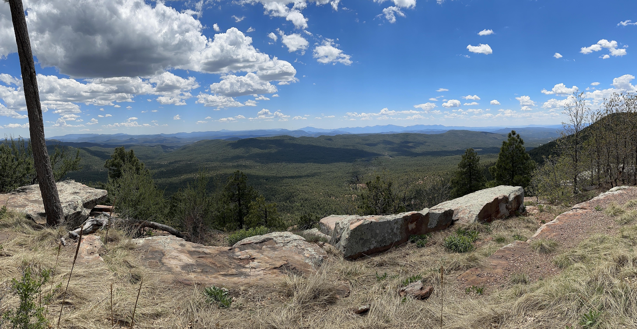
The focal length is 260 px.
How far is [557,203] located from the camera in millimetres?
13820

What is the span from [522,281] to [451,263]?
1527 millimetres

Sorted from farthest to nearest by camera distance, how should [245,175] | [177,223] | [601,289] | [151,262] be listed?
[245,175] > [177,223] > [151,262] > [601,289]

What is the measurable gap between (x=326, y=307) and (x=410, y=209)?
91.2 ft

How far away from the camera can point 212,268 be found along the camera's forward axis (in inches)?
247

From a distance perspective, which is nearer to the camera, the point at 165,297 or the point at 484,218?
the point at 165,297

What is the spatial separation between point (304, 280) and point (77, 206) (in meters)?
8.05

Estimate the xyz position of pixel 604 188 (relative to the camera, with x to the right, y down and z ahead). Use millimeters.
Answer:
(16394, 1364, 15117)

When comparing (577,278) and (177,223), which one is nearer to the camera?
(577,278)

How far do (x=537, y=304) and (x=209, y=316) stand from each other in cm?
529

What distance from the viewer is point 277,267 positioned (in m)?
6.59

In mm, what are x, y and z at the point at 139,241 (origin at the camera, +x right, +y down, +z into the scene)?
(-4949, 2130, 7293)

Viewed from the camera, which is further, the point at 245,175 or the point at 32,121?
the point at 245,175

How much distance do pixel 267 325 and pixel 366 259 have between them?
4246 mm

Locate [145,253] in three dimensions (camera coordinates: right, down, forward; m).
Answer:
(-4.28, 2.19, 6.51)

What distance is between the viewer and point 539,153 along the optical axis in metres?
66.6

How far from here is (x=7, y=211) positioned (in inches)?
292

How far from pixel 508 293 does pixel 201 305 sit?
5.46 m

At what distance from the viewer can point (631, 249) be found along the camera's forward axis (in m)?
5.18

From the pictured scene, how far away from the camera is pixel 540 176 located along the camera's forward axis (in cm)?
1781

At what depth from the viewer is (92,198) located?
9305 millimetres

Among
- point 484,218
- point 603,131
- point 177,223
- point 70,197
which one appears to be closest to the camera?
point 70,197

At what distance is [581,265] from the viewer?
4949 millimetres
